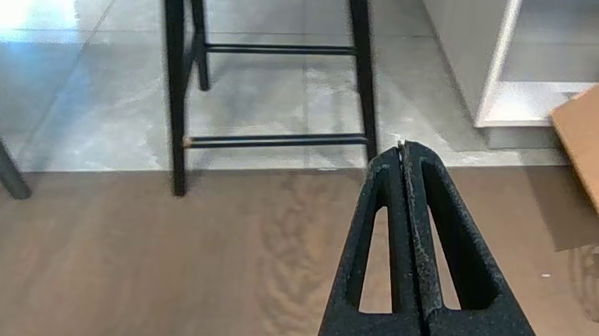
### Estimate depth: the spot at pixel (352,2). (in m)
0.830

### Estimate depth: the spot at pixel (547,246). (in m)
0.936

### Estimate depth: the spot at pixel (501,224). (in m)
0.984

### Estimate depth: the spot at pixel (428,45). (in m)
1.513

